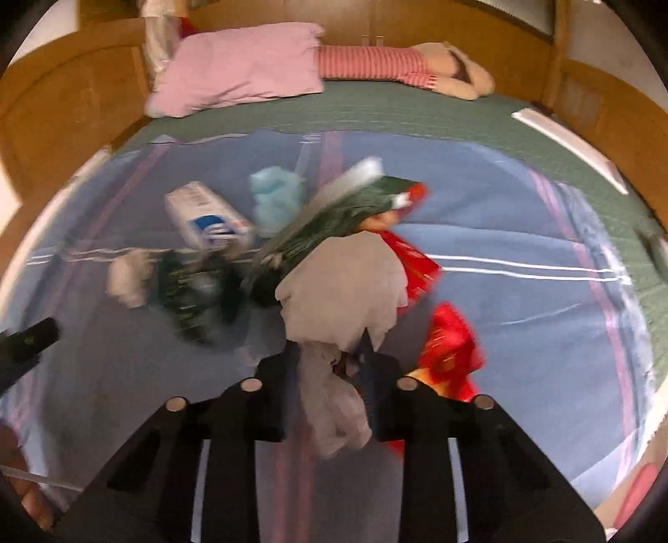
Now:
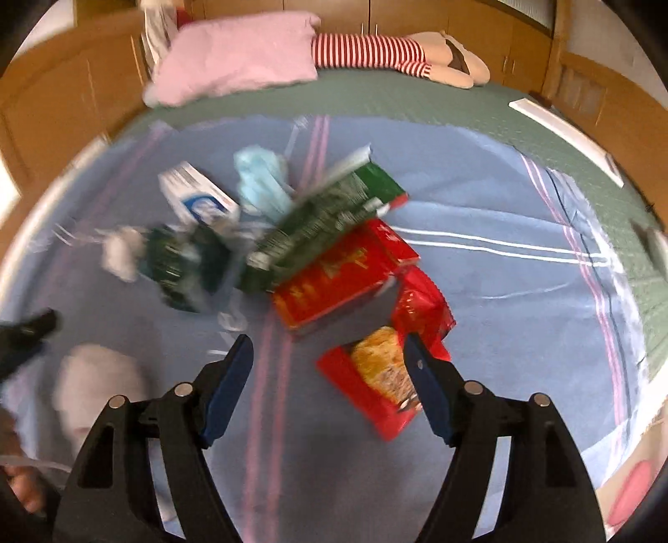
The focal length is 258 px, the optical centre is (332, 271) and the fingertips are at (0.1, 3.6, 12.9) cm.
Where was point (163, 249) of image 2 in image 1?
[175, 279]
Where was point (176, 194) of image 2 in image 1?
[185, 214]
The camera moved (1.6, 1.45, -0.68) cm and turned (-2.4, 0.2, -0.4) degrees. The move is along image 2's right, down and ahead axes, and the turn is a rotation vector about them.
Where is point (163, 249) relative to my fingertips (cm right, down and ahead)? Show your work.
Match in image 1: (175, 279)
Lens distortion: too large to triangulate
Estimated depth ≈ 16.5 cm
Right of the camera ≈ -12.9 cm
Down from the camera ≈ -1.7 cm
From the fingertips = (right, down, depth) - fingertips = (-12.9, -1.7, 16.5) - (0.1, 3.6, 12.9) = (-13.0, -5.3, 3.6) cm
Is that point where the fingertips would close? no
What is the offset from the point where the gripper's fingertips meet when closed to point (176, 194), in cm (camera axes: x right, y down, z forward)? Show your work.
Match in image 1: (185, 214)
Lens distortion: too large to triangulate
Estimated depth ≈ 24.0 cm
Right of the camera ≈ -17.3 cm
Down from the camera ≈ -8.5 cm
From the fingertips = (right, down, depth) - fingertips = (-17.3, -8.5, 24.0) - (0.1, 3.6, 12.9) = (-17.4, -12.1, 11.1) cm
Is that point where the fingertips would close? no
